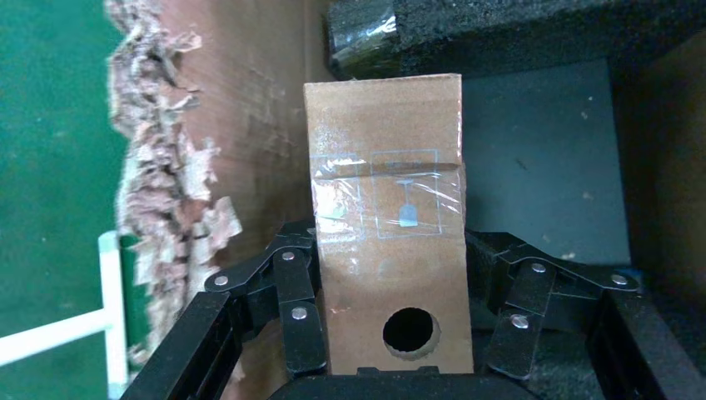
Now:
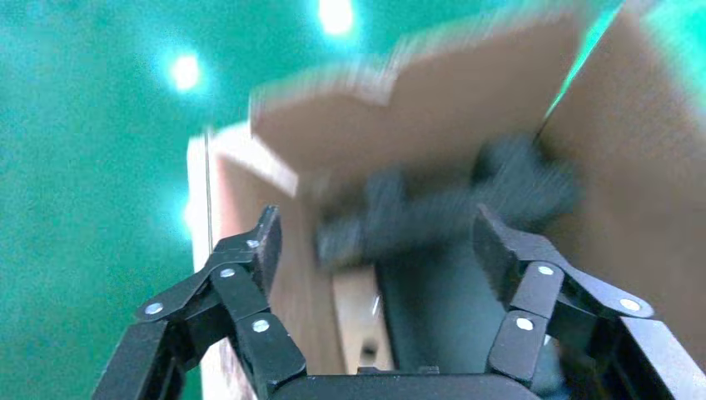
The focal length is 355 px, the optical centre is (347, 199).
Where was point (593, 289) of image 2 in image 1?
on the gripper
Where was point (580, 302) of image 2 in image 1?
on the gripper
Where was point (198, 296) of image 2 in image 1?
on the gripper
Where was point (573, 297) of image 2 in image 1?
on the gripper
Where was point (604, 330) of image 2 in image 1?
on the gripper
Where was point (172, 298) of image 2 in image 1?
on the gripper
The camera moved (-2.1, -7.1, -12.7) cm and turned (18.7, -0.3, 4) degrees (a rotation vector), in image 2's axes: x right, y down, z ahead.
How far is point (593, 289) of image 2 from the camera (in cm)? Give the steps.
Match in image 1: it moves with the camera, so can't triangulate
Estimated depth ~ 10.5 cm
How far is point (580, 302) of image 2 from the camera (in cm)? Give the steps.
Match in image 1: it moves with the camera, so can't triangulate
Estimated depth ~ 10.5 cm
